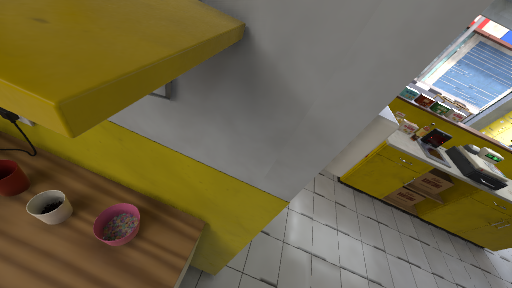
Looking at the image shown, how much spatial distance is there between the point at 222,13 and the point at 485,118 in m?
6.587

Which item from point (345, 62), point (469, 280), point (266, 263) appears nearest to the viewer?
point (345, 62)

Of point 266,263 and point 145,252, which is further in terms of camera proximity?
point 266,263

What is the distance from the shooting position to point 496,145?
2063 millimetres

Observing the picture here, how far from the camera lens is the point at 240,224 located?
681 mm

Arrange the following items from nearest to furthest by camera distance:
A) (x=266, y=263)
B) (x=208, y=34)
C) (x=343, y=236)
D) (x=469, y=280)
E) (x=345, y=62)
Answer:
(x=208, y=34), (x=345, y=62), (x=266, y=263), (x=343, y=236), (x=469, y=280)

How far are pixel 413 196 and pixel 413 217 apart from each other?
39.3cm

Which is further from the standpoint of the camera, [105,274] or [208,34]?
[105,274]

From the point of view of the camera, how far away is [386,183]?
217.7 centimetres

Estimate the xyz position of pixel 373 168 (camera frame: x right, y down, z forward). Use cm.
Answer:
(135.8, 28.3, 209.1)

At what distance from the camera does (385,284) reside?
1.707m

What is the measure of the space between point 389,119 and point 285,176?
0.245 metres

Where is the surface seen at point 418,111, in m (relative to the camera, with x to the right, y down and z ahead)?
(1.857, -0.371, 2.068)

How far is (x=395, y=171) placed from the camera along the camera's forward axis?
2038 mm

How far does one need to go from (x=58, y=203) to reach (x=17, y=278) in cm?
20.0

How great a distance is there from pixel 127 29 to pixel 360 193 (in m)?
2.861

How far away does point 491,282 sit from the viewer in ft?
7.090

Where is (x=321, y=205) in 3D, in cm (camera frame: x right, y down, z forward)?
(75.5, 70.9, 208.6)

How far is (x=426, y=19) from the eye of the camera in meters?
0.214

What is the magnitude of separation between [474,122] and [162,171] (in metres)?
6.585

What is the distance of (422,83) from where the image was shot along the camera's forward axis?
32.486 feet

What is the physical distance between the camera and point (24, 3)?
0.114 meters

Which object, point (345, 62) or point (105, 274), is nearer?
point (345, 62)
